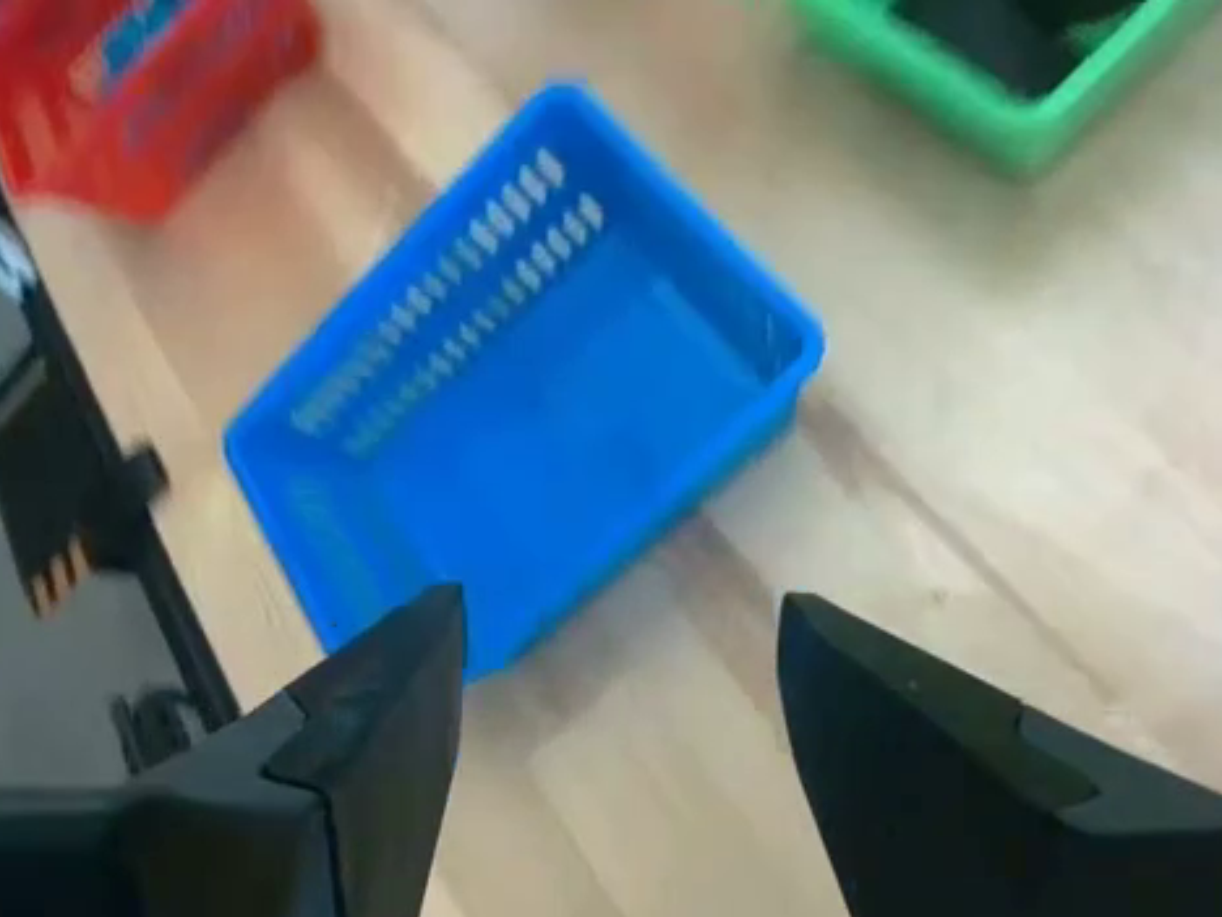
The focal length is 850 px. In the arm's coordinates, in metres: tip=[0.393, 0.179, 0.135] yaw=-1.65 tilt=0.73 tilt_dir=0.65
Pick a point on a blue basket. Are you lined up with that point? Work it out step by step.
Blue basket: at (565, 353)
Going straight down, the gripper lands at: (850, 617)
Offset right in the image ≈ -0.085 m
Offset up in the image ≈ 0.085 m
Image right, in the arm's axes = (cos(yaw), sin(yaw)) = (cos(-1.65), sin(-1.65)) = (-0.079, -0.997)
Image up, in the arm's axes = (-sin(yaw), cos(yaw)) = (0.997, -0.079)
Move = offset right × image right + offset up × image up = -0.085 × (-0.079, -0.997) + 0.085 × (0.997, -0.079) = (0.091, 0.078) m
New position = tip + move = (0.393, 0.179) + (0.091, 0.078) = (0.484, 0.257) m
Length of the move = √(0.091² + 0.078²) = 0.120 m
Lined up (within 0.02 m)? 0.120 ≥ 0.02, so no
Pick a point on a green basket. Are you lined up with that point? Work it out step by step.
Green basket: at (1019, 129)
Going straight down, the gripper lands at: (850, 617)
Offset right in the image ≈ 0.050 m
Offset up in the image ≈ 0.101 m
Image right, in the arm's axes = (cos(yaw), sin(yaw)) = (cos(-1.65), sin(-1.65)) = (-0.079, -0.997)
Image up, in the arm's axes = (-sin(yaw), cos(yaw)) = (0.997, -0.079)
Move = offset right × image right + offset up × image up = 0.050 × (-0.079, -0.997) + 0.101 × (0.997, -0.079) = (0.097, -0.058) m
New position = tip + move = (0.393, 0.179) + (0.097, -0.058) = (0.490, 0.121) m
Length of the move = √(0.097² + (-0.058)²) = 0.113 m
Lined up (within 0.02 m)? 0.113 ≥ 0.02, so no
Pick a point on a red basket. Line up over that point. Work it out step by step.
Red basket: at (103, 147)
Going straight down, the gripper lands at: (850, 617)
Offset right in the image ≈ -0.271 m
Offset up in the image ≈ 0.187 m
Image right, in the arm's axes = (cos(yaw), sin(yaw)) = (cos(-1.65), sin(-1.65)) = (-0.079, -0.997)
Image up, in the arm's axes = (-sin(yaw), cos(yaw)) = (0.997, -0.079)
Move = offset right × image right + offset up × image up = -0.271 × (-0.079, -0.997) + 0.187 × (0.997, -0.079) = (0.208, 0.255) m
New position = tip + move = (0.393, 0.179) + (0.208, 0.255) = (0.601, 0.434) m
Length of the move = √(0.208² + 0.255²) = 0.329 m
Already lined up (within 0.02 m)? 0.329 ≥ 0.02, so no
